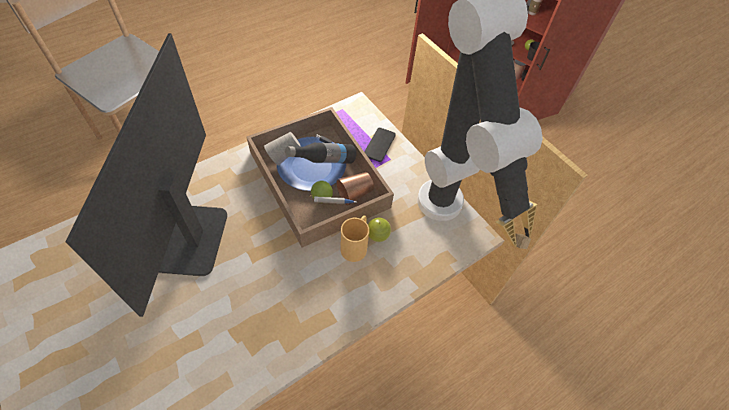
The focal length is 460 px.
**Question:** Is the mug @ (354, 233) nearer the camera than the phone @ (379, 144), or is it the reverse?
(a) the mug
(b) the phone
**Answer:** (a)

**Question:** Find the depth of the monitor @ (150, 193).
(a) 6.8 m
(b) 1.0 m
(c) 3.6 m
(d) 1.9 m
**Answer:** (b)

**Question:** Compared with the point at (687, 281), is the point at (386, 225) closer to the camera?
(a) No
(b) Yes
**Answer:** (b)

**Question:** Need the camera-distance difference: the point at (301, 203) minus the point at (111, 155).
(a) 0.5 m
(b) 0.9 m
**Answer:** (a)

